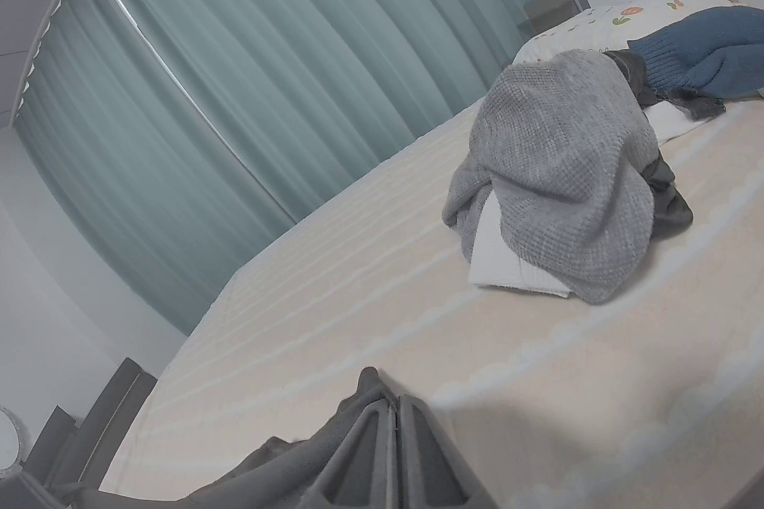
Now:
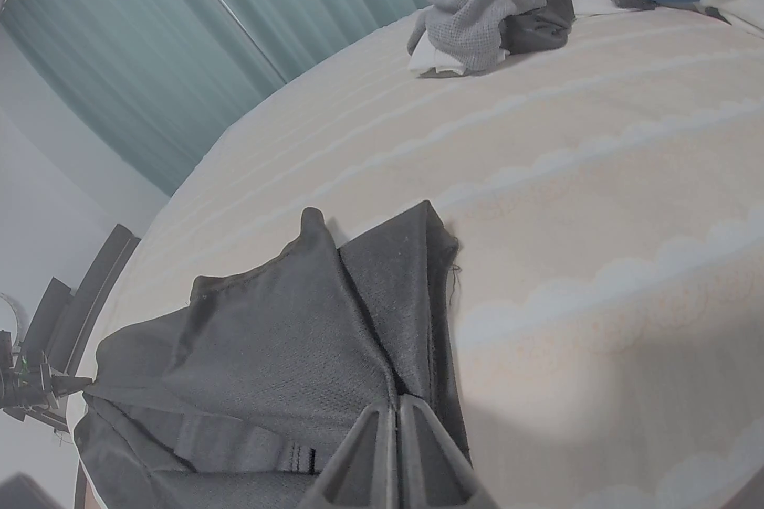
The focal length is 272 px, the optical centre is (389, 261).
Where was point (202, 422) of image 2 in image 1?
out of view
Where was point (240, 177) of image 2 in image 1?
[245, 395]
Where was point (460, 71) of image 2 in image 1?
[563, 294]
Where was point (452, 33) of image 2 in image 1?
[572, 257]
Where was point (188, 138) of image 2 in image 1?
[199, 274]
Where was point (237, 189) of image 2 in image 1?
[242, 422]
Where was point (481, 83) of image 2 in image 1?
[614, 332]
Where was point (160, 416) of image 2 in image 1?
out of view
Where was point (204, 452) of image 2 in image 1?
out of view
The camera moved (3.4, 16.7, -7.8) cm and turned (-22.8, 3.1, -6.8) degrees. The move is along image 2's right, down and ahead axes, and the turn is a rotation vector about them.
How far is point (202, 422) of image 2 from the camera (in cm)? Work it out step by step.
Match in image 1: out of view, so can't triangulate
Estimated depth ≈ 14.0 cm
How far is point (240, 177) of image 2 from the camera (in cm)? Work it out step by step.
Match in image 1: (245, 395)
Lens distortion: too large to triangulate
Estimated depth ≈ 42.6 cm
